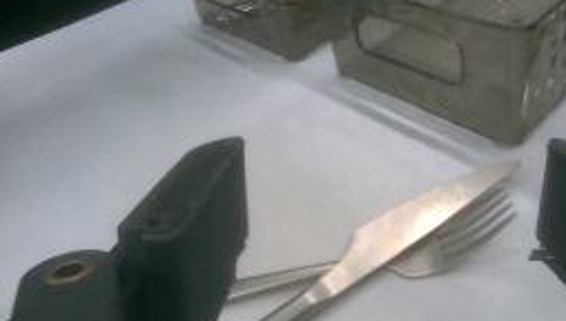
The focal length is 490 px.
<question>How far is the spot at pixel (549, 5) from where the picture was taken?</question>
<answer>Maybe 14.3 inches.</answer>
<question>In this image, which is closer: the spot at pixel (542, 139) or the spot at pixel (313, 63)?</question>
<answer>the spot at pixel (542, 139)</answer>
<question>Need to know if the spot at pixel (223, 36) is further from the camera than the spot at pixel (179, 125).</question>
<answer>yes</answer>
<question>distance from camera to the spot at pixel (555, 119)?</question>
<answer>Looks like 10.6 inches.</answer>
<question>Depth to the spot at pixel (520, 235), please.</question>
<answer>I'd estimate 8.7 inches.</answer>
